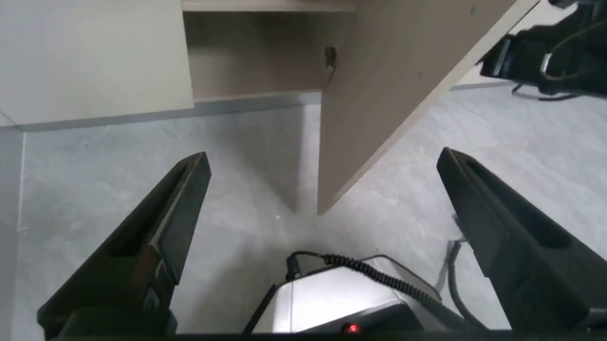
depth to pixel (60, 241)	724 mm
further back: pixel (460, 237) or pixel (531, 106)	pixel (531, 106)
pixel (340, 224) distance from viewpoint	906 mm
sensor-to-pixel (220, 71) distance	866 mm
